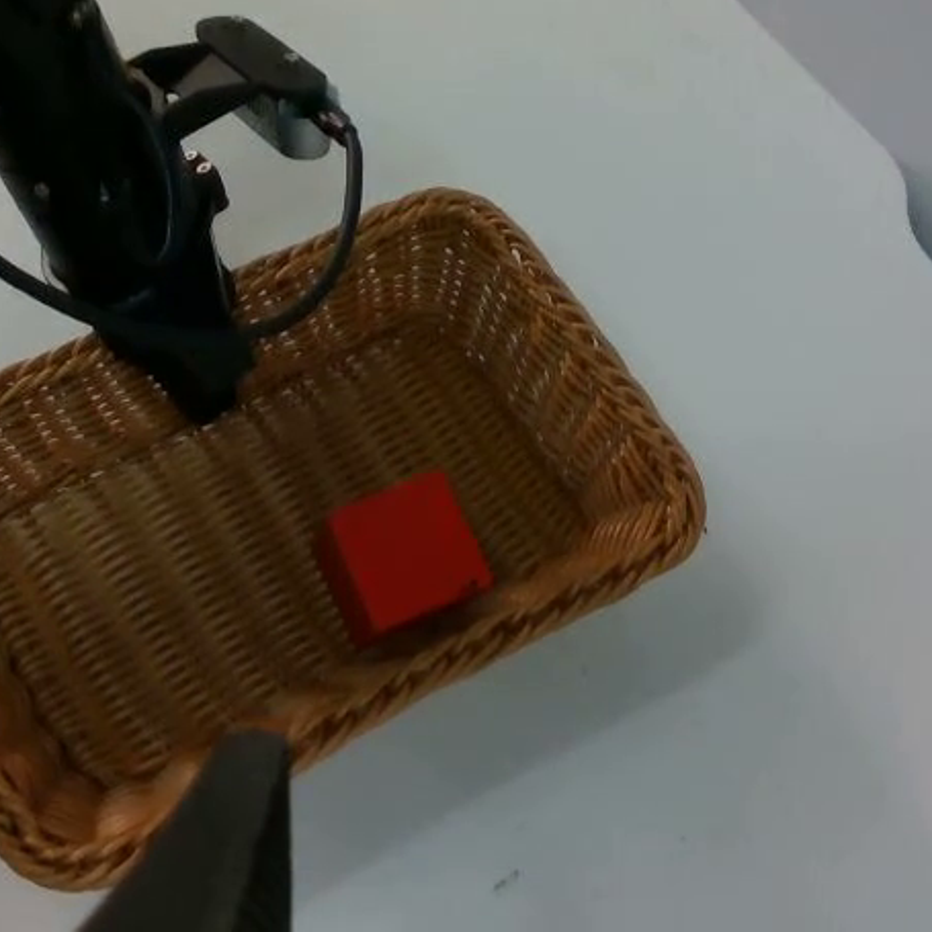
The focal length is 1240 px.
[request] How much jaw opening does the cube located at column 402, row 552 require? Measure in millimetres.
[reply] Approximately 59 millimetres
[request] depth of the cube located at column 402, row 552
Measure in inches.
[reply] Approximately 18.5 inches
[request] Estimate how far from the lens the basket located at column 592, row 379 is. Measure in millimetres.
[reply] Approximately 515 millimetres
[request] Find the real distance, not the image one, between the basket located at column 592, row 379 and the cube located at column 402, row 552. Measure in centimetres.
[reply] Approximately 11.5 centimetres
